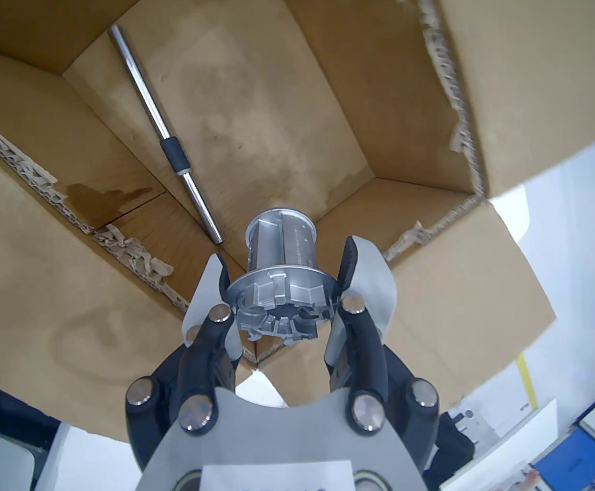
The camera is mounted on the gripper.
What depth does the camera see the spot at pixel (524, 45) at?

From where the picture was taken, the spot at pixel (524, 45) is about 122 millimetres away.

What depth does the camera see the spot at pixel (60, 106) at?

From where the picture was taken, the spot at pixel (60, 106) is about 174 millimetres away.

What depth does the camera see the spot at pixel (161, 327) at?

From where the picture was taken, the spot at pixel (161, 327) is about 150 millimetres away.

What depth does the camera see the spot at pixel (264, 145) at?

From where the picture was taken, the spot at pixel (264, 145) is about 268 millimetres away.

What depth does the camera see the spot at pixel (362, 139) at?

From where the picture was taken, the spot at pixel (362, 139) is about 276 millimetres away.

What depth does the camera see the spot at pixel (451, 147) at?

From where the picture was taken, the spot at pixel (451, 147) is about 169 millimetres away.

